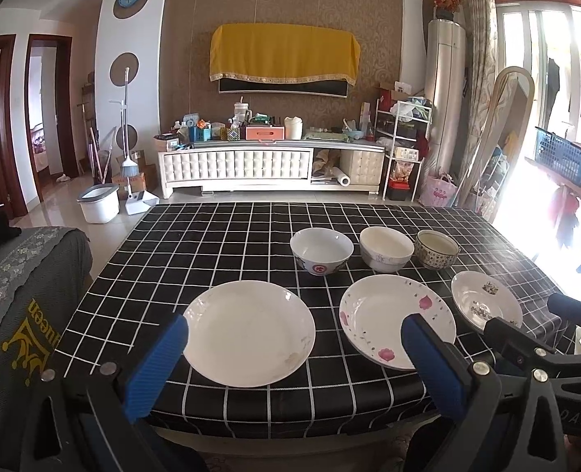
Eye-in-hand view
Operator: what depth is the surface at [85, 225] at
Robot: Approximately 142 centimetres
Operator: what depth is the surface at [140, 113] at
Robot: Approximately 173 centimetres
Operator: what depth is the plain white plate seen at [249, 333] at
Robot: Approximately 33 centimetres
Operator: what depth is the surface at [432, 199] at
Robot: Approximately 188 centimetres
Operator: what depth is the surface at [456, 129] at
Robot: Approximately 170 centimetres
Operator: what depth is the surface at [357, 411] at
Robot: Approximately 24 centimetres
